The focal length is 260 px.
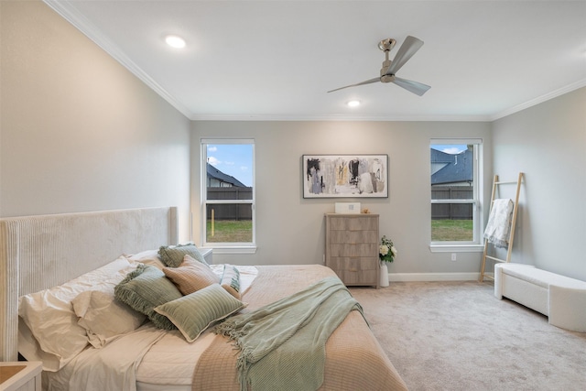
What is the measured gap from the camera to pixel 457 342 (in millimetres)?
2447

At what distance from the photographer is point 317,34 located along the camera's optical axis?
6.75ft

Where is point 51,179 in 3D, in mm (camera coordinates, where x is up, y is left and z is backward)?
(102, 1487, -1618)

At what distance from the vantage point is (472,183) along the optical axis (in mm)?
4469

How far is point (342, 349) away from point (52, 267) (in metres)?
1.69

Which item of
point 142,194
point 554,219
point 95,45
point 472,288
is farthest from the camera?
point 472,288

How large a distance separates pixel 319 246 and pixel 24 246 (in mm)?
3413

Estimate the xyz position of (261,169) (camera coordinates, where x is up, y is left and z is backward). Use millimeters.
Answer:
(411, 507, -4211)

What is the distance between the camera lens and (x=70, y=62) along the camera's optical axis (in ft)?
5.83

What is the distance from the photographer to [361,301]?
343 cm

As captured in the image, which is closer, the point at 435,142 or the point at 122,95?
the point at 122,95

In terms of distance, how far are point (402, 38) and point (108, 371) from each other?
2.86 meters

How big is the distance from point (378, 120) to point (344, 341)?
144 inches

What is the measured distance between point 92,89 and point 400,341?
3.37 m

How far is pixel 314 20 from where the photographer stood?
6.23 feet

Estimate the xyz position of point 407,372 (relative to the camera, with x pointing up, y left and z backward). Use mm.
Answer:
(-1369, -890, -2033)

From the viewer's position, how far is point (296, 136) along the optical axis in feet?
13.9

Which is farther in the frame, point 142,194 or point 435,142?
point 435,142

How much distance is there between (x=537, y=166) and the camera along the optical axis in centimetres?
352

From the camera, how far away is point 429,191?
4.28m

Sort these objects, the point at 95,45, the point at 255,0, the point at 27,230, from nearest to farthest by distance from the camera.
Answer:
the point at 27,230 → the point at 255,0 → the point at 95,45

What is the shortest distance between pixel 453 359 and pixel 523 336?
3.17ft
